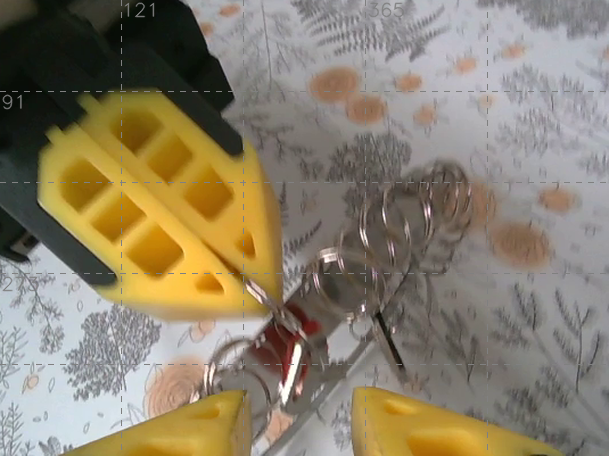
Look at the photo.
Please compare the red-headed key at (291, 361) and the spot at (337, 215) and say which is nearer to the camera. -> The red-headed key at (291, 361) is closer to the camera.
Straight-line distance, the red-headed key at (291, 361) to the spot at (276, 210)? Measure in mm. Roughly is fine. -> 40 mm or so.
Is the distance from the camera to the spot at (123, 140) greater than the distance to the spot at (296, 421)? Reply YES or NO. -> NO
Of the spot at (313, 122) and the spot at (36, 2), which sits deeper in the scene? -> The spot at (313, 122) is farther.
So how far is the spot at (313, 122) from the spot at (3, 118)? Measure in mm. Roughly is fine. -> 246 mm
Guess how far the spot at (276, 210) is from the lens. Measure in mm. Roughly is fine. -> It's about 121 mm away.
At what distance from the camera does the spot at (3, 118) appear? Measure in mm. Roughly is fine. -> 109 mm, roughly.
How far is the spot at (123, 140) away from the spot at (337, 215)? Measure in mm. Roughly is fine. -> My estimate is 188 mm.
